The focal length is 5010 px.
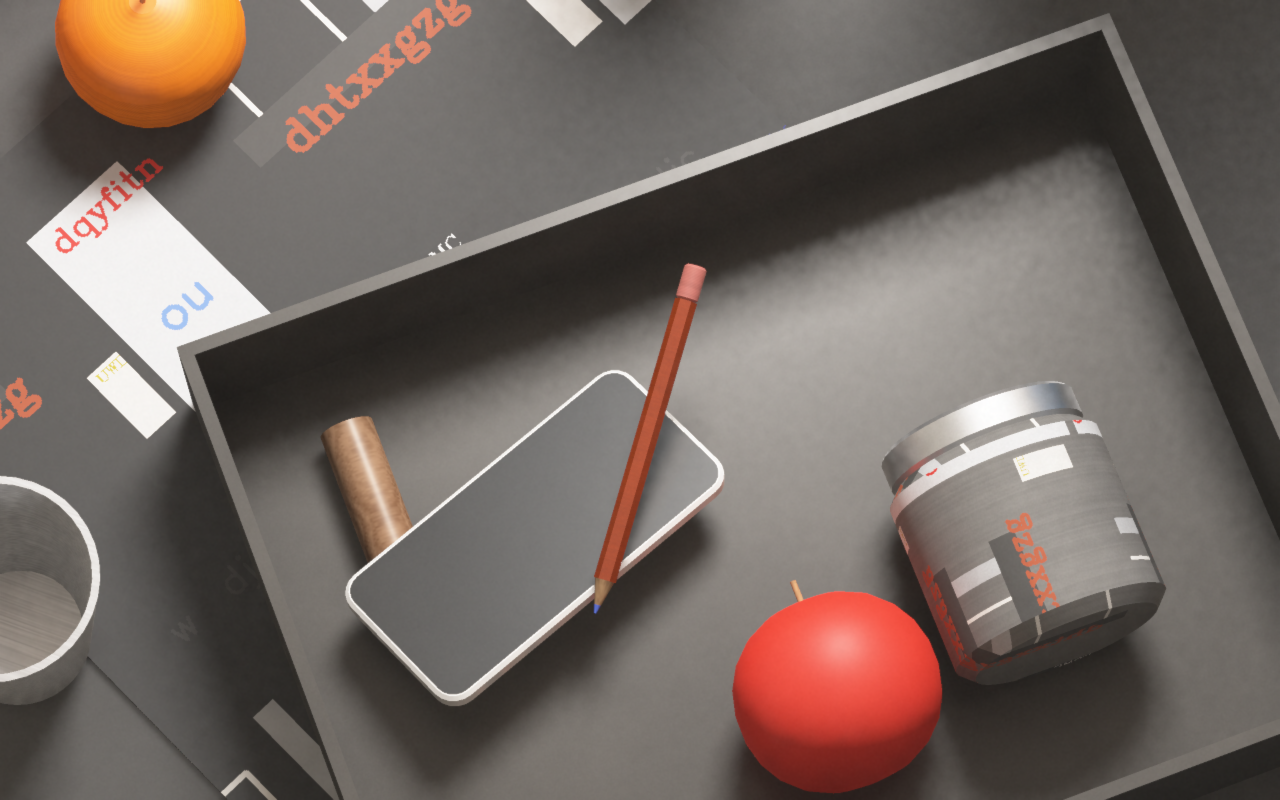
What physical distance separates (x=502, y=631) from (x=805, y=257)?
21.3 cm

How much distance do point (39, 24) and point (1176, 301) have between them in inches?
19.29

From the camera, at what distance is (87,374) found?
206.0cm

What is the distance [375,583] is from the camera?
2001 millimetres

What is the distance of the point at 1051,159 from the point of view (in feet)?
6.843

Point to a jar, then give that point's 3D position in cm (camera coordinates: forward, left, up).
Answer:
(1020,533), at (194.7, -14.8, -5.2)

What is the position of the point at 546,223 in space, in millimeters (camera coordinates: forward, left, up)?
(2001, 37, 71)

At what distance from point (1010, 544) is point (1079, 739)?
110 millimetres

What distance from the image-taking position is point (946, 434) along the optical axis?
1966 millimetres

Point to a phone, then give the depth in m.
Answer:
(527, 541), 2.004 m

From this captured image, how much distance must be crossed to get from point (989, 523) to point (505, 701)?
8.46 inches

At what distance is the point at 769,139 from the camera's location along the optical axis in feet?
6.599

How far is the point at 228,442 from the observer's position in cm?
204.9

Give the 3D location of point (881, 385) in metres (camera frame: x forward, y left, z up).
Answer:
(2.057, -0.099, 0.006)

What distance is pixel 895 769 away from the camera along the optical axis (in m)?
1.967

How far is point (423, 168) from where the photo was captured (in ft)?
6.846
